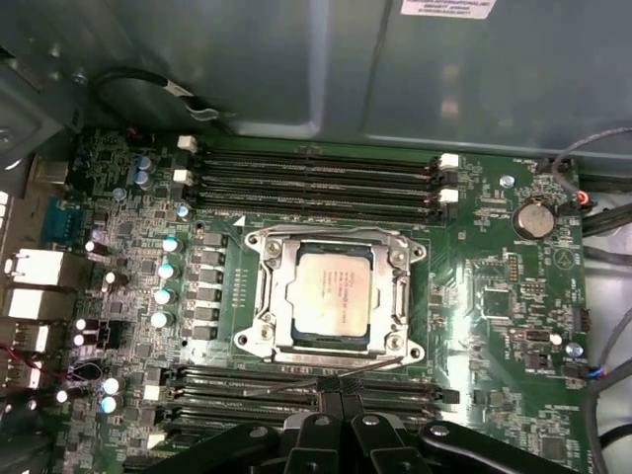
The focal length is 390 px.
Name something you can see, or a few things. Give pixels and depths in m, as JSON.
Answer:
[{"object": "green motherboard", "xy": [494, 327], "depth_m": 0.215}, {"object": "cpu cover", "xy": [335, 240], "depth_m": 0.220}]

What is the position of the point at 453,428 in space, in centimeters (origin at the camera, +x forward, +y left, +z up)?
(10.7, -3.8, -5.1)

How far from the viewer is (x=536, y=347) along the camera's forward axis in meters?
0.213

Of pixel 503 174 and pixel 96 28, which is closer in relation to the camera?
pixel 96 28

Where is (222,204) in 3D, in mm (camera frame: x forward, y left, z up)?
(225, 54, 21)

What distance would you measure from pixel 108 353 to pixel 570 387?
0.253 meters

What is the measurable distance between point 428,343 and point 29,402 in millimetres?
210

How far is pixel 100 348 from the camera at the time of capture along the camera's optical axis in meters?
0.202

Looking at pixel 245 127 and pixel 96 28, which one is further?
pixel 245 127

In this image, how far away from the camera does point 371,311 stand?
0.688 feet

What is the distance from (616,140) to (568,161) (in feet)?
0.079

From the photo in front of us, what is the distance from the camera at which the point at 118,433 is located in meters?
0.205

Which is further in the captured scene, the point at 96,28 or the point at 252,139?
the point at 252,139

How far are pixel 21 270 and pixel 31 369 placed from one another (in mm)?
51

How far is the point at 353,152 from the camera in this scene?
0.766 feet

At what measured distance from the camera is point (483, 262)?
0.222 metres

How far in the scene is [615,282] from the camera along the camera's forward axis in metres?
0.234

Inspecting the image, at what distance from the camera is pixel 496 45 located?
0.148m
